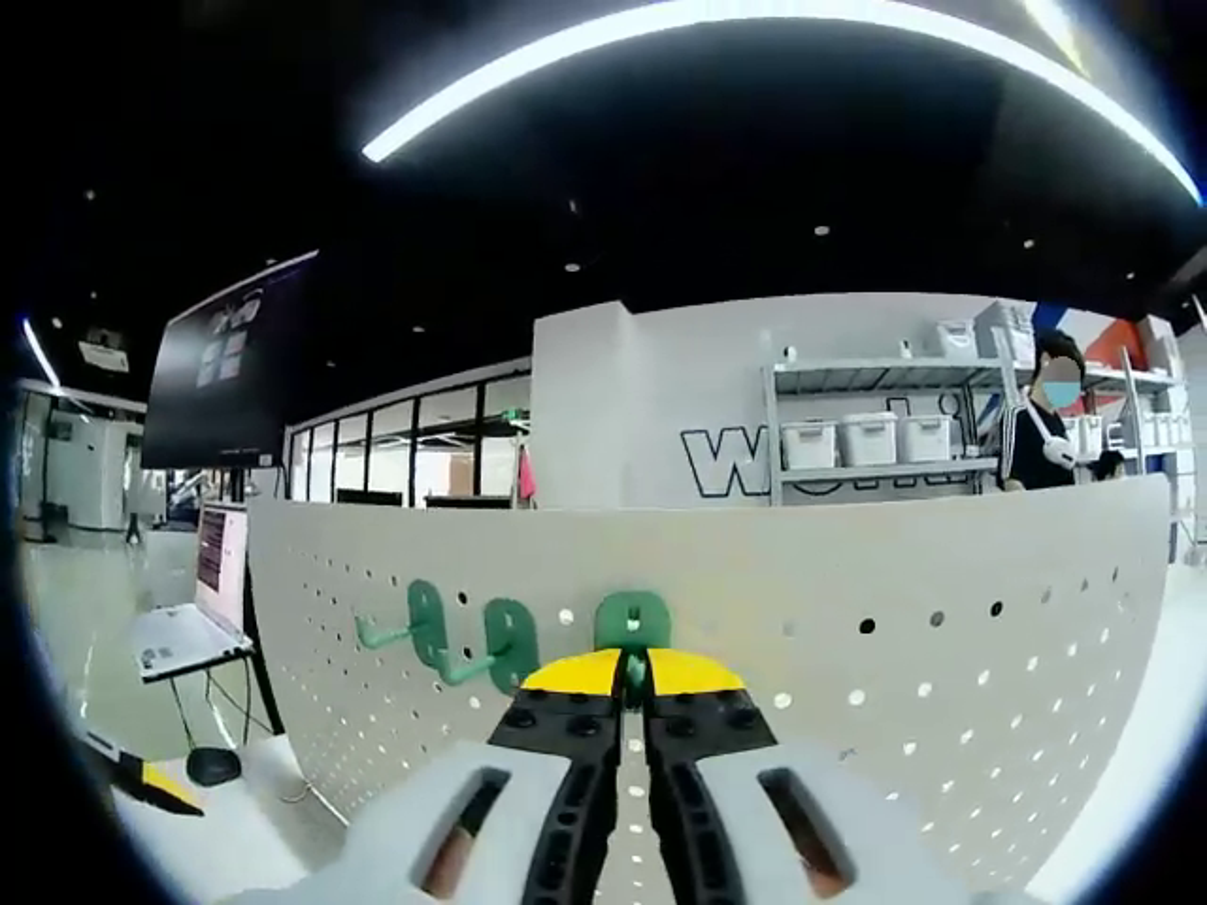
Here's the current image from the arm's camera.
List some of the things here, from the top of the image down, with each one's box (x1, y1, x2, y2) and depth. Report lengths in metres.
1. grey metal shelf: [773, 358, 1003, 396], 2.022 m
2. white storage bin: [839, 411, 898, 468], 1.727 m
3. white storage bin: [898, 415, 952, 464], 1.640 m
4. white storage bin: [781, 419, 837, 469], 1.853 m

